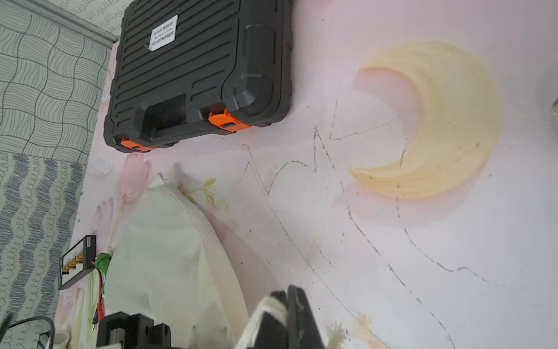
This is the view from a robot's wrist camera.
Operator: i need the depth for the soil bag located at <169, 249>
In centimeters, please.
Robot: Around 40.0 centimeters.
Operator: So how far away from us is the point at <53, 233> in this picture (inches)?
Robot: Estimated at 28.0 inches.
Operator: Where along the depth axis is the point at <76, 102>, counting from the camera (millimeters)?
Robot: 728 millimeters.
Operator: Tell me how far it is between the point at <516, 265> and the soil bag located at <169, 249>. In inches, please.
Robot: About 15.3 inches apart.
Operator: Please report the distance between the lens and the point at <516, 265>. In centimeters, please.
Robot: Depth: 20.6 centimeters.
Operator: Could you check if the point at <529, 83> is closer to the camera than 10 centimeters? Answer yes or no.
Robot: no
